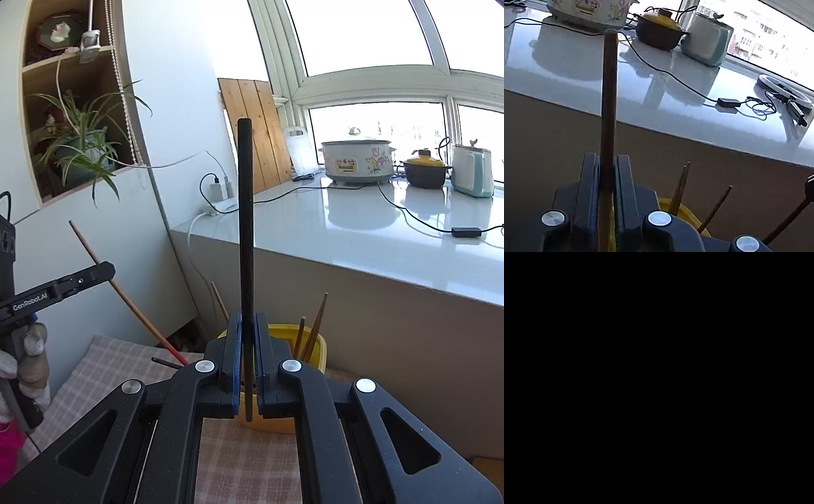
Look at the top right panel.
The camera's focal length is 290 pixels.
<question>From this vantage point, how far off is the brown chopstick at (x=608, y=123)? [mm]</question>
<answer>112</answer>
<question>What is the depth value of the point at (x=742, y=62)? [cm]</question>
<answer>122.9</answer>
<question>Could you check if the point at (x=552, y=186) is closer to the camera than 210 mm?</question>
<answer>no</answer>
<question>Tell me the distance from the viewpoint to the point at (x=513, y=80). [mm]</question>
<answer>361</answer>
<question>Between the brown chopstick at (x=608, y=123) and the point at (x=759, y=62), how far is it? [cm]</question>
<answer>129.6</answer>
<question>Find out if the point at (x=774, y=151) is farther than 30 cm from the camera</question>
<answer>yes</answer>
